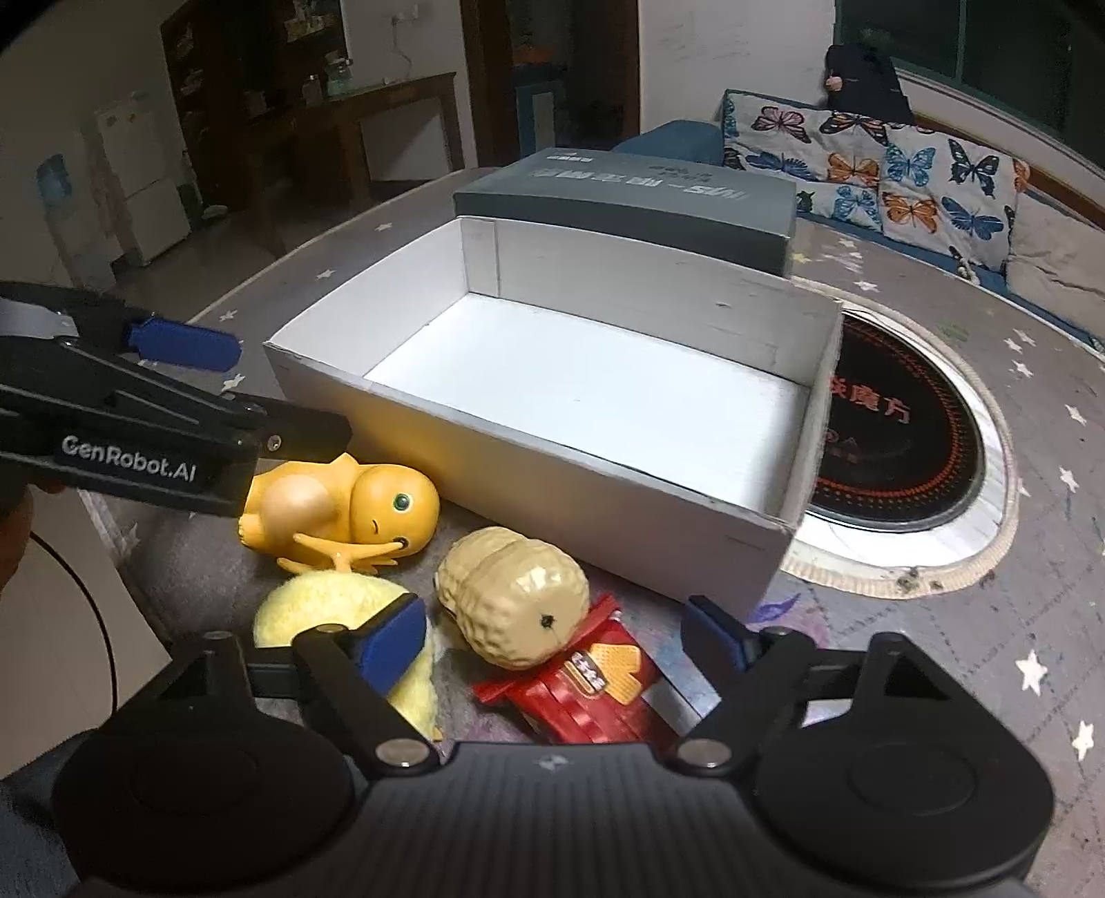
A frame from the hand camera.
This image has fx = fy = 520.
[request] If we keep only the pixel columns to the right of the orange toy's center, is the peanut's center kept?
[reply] yes
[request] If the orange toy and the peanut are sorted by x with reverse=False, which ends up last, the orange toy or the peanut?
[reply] the peanut
